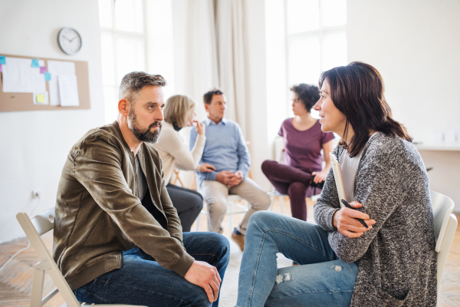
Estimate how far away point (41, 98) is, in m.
3.303
